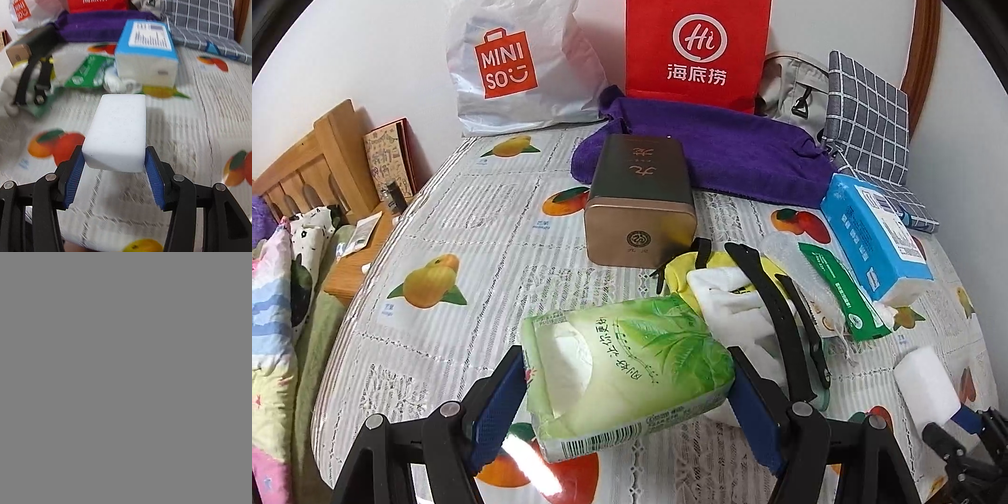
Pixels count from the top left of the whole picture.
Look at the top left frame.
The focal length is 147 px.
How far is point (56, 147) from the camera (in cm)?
16.7
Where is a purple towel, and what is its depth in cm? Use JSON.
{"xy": [102, 24], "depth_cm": 42.1}
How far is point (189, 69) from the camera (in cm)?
24.7
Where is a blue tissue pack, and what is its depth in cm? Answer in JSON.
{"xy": [147, 50], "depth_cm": 18.7}
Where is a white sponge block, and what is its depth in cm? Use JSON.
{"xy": [119, 133], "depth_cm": 11.3}
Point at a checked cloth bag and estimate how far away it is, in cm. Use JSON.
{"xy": [198, 2], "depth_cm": 30.6}
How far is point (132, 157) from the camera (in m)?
0.10
